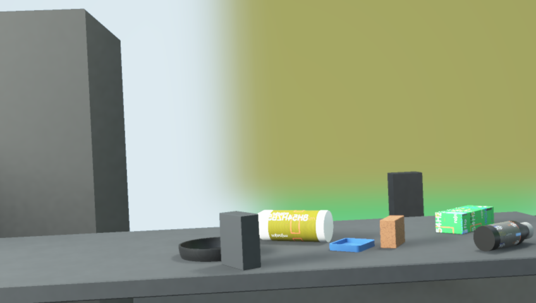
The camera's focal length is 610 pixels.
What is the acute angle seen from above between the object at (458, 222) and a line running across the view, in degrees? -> 45
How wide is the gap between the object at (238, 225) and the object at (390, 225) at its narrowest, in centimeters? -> 25.2
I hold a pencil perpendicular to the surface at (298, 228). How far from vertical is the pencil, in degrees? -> 90
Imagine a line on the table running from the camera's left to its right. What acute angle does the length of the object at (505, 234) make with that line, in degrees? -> 33
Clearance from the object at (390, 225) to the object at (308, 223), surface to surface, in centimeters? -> 11.5
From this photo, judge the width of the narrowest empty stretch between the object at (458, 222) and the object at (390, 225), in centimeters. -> 13.5
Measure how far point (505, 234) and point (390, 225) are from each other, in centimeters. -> 19.4
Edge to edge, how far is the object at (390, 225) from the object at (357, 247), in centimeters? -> 1.6
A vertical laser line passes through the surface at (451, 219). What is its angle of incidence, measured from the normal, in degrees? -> 90
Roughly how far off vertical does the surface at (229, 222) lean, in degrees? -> 0
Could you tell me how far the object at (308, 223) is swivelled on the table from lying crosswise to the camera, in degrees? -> 24
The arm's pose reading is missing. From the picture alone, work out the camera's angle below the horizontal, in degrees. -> 1
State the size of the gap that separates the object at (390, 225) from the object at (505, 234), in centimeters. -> 13.3
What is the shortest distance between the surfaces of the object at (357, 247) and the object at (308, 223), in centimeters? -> 3.6
